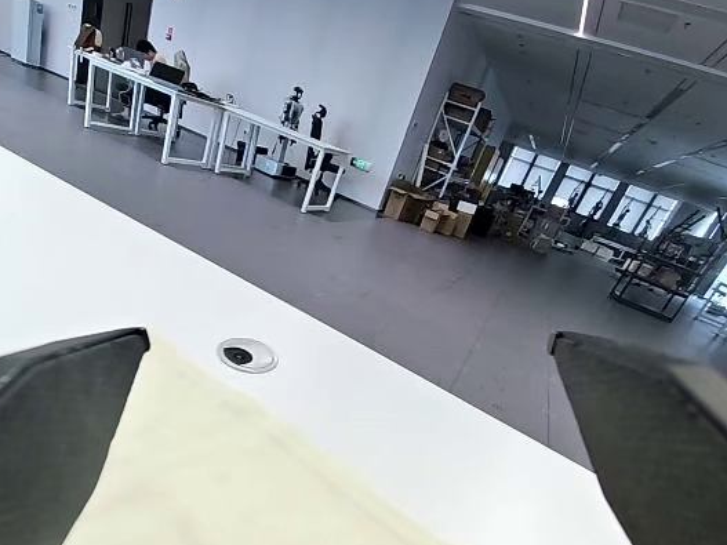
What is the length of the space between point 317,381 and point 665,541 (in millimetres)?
353

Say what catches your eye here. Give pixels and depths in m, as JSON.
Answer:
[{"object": "shirt", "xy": [258, 540], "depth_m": 0.230}]

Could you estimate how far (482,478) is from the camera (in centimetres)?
34.2

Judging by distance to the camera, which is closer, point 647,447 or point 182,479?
point 647,447

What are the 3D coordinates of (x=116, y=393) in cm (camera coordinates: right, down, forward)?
(-5.1, 2.5, 8.3)

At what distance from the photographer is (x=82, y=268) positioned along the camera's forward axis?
44.8cm

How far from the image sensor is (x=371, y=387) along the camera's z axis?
41.5cm

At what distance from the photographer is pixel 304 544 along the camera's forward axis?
0.775 ft

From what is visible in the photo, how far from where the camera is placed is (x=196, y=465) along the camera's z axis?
0.263 metres

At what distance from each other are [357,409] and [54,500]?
0.329 meters

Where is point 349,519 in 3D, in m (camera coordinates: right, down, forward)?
(-0.009, 0.163, 0.262)

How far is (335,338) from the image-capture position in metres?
0.482

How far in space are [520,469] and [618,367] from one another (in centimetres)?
35.2

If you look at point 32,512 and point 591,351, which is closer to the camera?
point 32,512

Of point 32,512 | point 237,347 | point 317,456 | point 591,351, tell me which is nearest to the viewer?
point 32,512

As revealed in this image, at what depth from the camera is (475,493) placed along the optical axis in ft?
1.060

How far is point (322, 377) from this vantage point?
0.403 metres

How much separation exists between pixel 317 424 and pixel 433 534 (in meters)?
0.121
